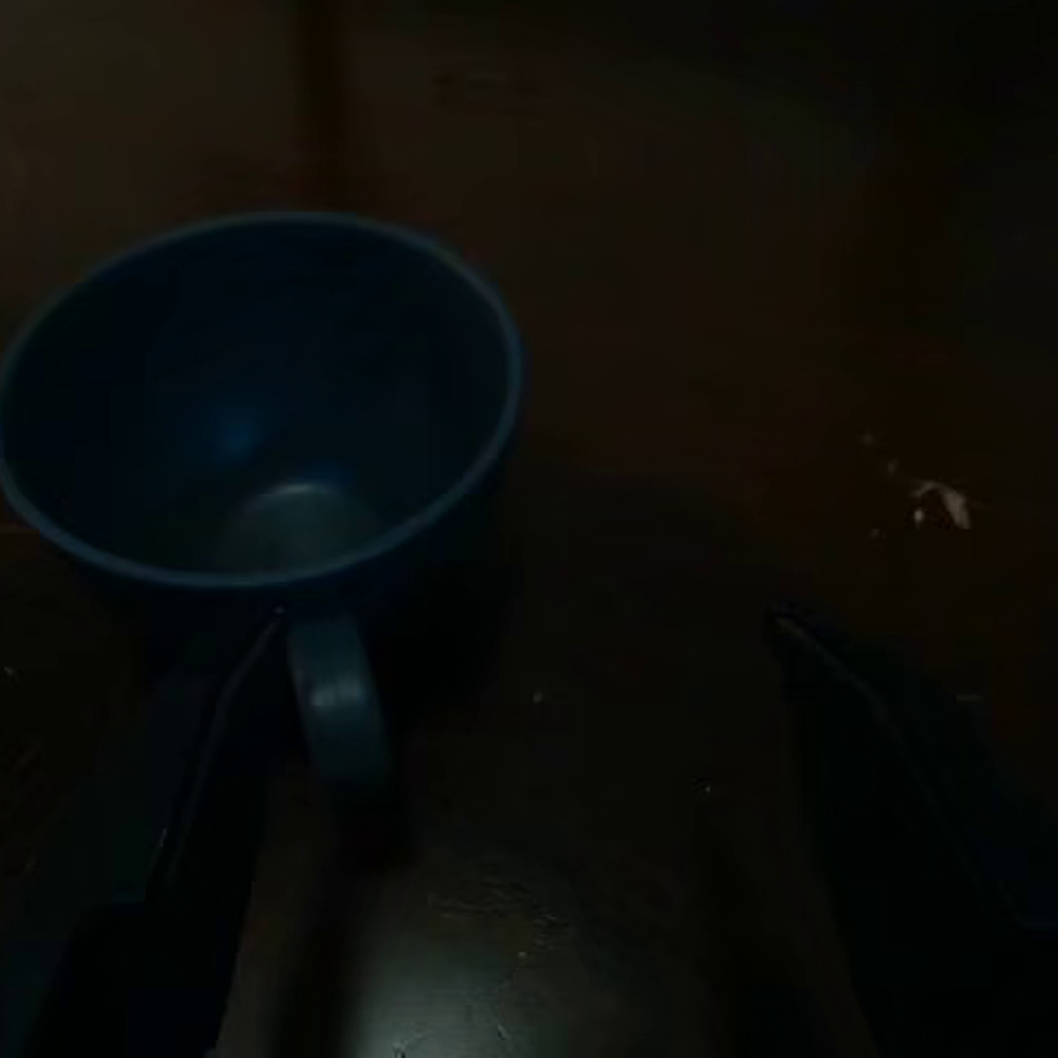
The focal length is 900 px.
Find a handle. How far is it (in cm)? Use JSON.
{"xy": [338, 710], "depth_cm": 12.5}
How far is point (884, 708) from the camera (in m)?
0.08
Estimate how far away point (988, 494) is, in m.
0.22
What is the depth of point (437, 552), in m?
0.14
